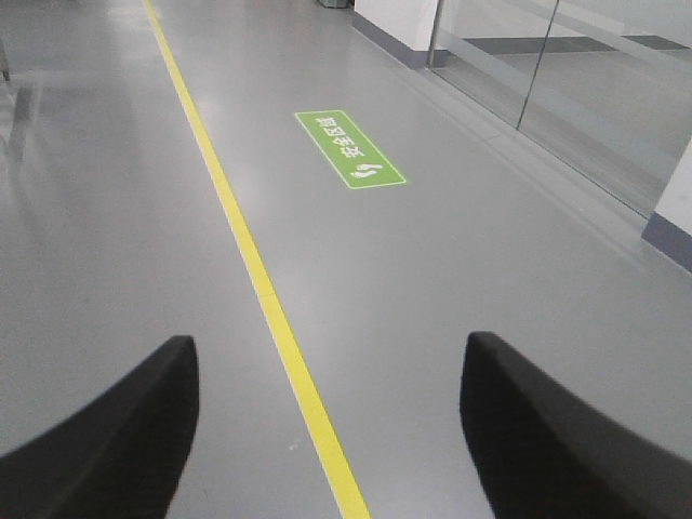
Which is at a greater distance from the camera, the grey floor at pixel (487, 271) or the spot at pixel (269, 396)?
grey floor at pixel (487, 271)
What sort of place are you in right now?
I'm indoors, in a wide, open area that looks like part of a commercial or industrial building.
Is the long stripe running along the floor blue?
No, the long stripe on the floor is yellow.
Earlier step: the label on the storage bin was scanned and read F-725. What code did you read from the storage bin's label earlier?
F-725
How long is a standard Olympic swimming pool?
A standard Olympic swimming pool is 50 metres long.
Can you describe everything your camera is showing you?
I see a smooth, shiny floor with a long painted line and a rectangular sign with white markings on it. Glass panels and pale wall sections with dark bases run along the right side. Two dark, blurry shapes, probably my gripper's fingers, stick up at the bottom.
